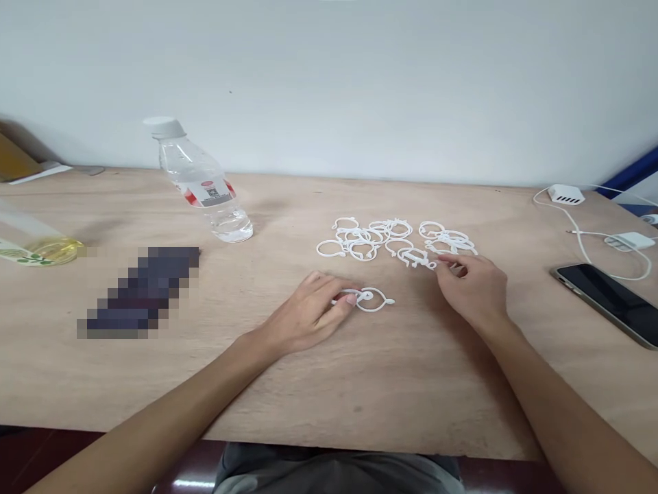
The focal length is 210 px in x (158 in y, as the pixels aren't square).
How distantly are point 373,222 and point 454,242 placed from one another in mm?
153

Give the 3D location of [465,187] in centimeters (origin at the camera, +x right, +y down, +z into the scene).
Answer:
(35.4, -20.6, 52.7)

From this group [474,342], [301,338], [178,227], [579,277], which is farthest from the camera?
[579,277]

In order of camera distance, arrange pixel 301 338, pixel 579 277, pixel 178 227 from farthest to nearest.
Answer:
pixel 579 277 → pixel 178 227 → pixel 301 338

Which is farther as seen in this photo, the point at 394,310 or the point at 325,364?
the point at 394,310

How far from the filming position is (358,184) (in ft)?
1.687

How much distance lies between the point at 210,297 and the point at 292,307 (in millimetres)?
149

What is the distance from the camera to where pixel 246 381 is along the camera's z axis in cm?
21.2

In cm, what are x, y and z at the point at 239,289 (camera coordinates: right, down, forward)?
(-12.9, 8.1, 31.7)

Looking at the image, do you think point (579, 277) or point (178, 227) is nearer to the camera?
point (178, 227)

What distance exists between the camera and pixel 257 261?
351 millimetres

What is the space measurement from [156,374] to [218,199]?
0.277 metres

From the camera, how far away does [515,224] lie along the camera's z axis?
1.386ft

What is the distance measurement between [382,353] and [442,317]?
0.338 feet

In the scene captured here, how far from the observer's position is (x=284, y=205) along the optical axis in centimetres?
45.8

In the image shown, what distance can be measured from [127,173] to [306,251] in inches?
23.65

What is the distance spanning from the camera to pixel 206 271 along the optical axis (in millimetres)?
339

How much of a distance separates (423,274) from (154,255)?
41.3 cm

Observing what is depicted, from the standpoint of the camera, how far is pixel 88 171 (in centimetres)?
58.8

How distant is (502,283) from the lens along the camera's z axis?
0.234 metres

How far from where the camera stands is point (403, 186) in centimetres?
51.2

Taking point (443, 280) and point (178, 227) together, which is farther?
point (178, 227)

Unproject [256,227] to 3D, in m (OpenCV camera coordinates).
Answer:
(-0.139, -0.050, 0.419)
